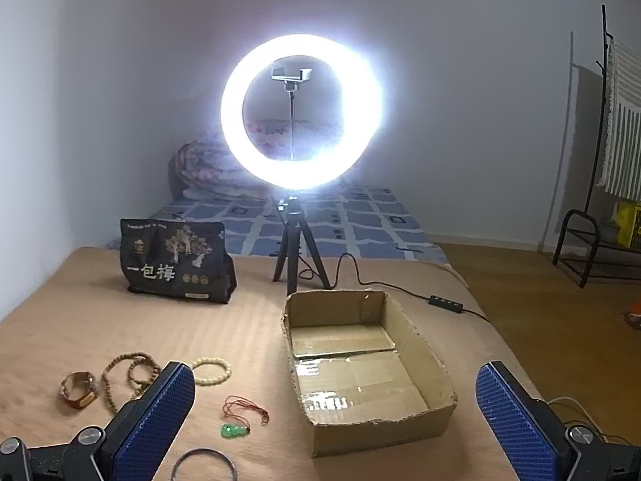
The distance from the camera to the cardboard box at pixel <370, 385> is 0.425 meters.
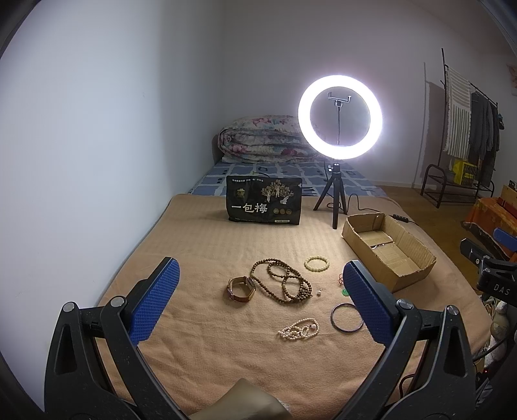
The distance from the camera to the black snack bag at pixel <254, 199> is 0.619 meters.
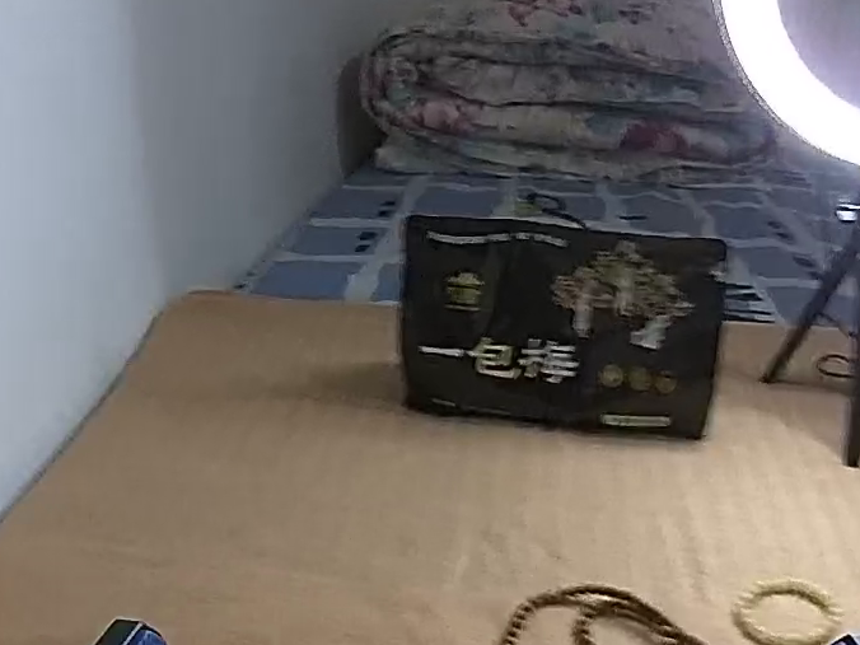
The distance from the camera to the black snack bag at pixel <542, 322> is 0.560 meters.
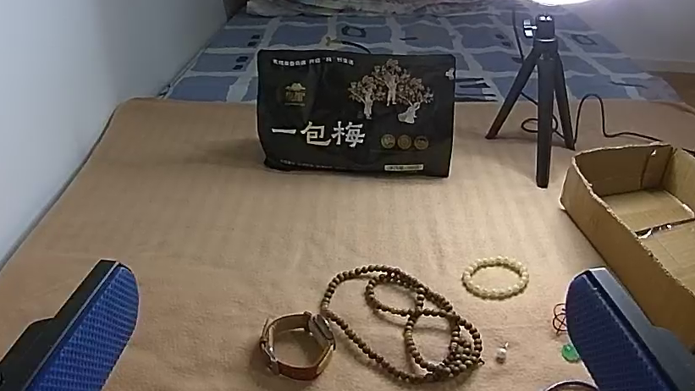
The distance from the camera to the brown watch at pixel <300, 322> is 0.406 meters.
